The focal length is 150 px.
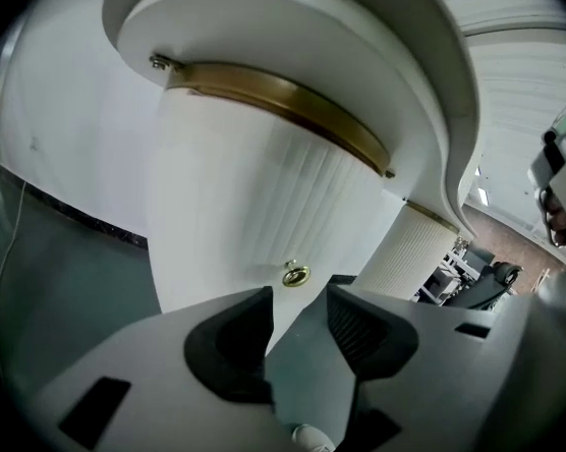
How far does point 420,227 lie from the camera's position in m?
0.446

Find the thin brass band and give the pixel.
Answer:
(285,102)

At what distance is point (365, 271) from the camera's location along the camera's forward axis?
671mm

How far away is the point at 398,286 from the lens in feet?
1.792

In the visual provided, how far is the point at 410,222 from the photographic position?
48.4 cm

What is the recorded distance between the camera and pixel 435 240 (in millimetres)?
415
